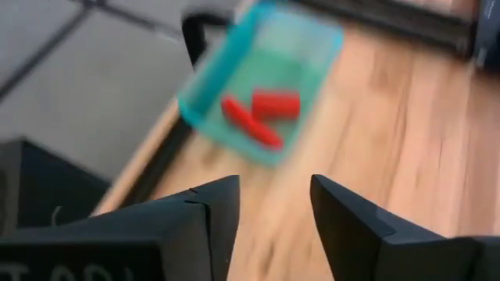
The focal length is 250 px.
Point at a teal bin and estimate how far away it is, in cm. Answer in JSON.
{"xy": [276, 53], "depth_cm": 35.7}
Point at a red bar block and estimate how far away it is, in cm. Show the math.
Position in the image: (275, 102)
Edges: (251, 104), (299, 104)
Apparent span = 299 − 251 = 48 px
True span ≈ 5.7 cm
Distance = focal length × true span / apparent span = 250 × 5.7 / 48 = 29.7 cm
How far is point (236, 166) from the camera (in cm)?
29.4
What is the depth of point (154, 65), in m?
1.397
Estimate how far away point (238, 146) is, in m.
0.288
